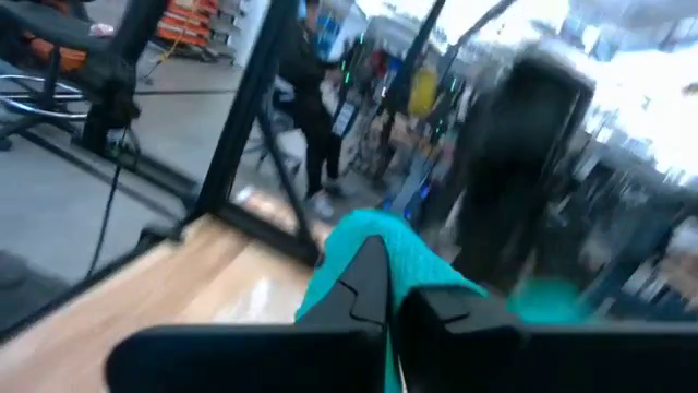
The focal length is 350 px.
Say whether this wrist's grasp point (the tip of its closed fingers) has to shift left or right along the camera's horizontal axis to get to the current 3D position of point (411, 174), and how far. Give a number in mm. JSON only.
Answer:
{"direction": "right", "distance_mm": 388}

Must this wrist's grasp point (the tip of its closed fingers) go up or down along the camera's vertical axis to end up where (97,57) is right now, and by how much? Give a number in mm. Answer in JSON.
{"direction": "up", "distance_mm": 247}

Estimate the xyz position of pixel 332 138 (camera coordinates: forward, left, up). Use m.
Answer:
(2.512, 0.110, 0.401)

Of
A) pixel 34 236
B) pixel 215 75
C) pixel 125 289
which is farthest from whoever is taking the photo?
pixel 215 75

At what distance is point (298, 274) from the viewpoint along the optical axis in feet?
1.990

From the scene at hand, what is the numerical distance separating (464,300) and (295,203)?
0.560m

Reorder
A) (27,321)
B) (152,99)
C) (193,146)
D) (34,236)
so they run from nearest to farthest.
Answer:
(27,321) → (34,236) → (193,146) → (152,99)

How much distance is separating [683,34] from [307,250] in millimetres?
5556

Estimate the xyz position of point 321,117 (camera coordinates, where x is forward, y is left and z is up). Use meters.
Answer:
(2.416, 0.181, 0.528)

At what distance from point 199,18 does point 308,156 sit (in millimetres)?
2898

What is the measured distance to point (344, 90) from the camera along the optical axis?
215.5cm

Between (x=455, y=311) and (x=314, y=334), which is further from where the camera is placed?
(x=455, y=311)

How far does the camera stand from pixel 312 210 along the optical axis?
2544 mm

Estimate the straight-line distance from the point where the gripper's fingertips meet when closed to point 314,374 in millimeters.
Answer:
76

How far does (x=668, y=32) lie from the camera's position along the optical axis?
13.347 feet

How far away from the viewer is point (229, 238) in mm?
607

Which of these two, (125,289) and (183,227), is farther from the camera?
(183,227)

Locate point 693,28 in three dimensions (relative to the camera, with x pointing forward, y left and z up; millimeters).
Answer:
(3993, -3954, 1888)

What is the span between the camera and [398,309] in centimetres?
8.1

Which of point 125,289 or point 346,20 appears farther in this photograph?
point 346,20

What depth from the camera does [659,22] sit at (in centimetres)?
406.3

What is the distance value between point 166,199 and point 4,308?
0.966 feet

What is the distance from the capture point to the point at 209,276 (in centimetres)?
50.5

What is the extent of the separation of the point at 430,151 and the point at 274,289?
1732 millimetres

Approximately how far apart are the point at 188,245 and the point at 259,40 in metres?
0.334

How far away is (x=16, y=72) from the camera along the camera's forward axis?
1892 millimetres

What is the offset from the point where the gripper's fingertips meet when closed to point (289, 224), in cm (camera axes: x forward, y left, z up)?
(61.0, 12.9, -4.3)
